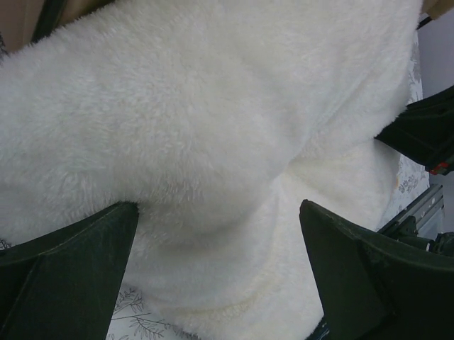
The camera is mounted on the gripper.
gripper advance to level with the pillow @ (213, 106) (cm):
2.6
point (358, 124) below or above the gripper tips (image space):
above
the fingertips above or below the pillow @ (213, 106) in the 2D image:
below
